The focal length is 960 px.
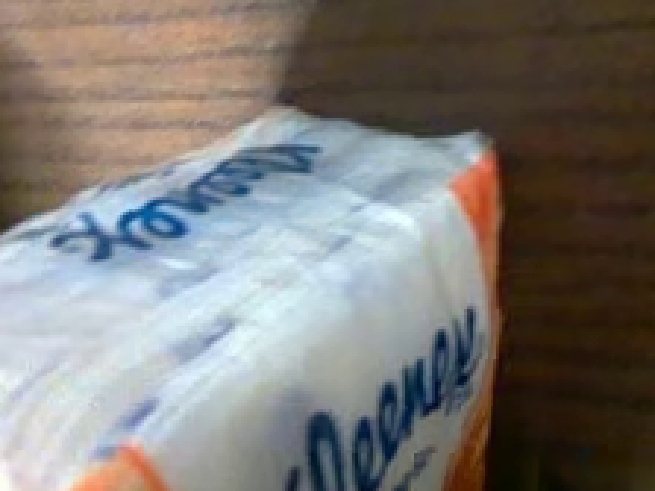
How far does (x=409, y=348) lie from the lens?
0.073 meters

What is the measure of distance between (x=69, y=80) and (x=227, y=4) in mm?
22

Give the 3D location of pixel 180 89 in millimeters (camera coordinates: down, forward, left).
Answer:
(-15, 96, 14)

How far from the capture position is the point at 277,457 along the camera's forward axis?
0.063 m

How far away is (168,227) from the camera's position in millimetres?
76

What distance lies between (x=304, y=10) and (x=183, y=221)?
2.3 cm

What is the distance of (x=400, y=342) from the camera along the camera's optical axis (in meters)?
0.072

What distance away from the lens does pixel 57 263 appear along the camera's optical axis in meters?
0.072

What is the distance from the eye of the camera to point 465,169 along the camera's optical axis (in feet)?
0.258

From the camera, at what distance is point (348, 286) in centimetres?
6.9

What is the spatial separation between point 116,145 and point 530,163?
1.74 inches

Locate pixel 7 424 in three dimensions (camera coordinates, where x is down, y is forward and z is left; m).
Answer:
(0.010, 0.058, 0.018)

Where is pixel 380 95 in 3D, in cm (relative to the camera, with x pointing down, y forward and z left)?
(-1.3, 8.5, -0.5)

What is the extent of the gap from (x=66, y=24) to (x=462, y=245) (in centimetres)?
4.7

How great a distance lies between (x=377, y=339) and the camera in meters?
0.070

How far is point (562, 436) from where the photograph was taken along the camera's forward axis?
0.089 metres
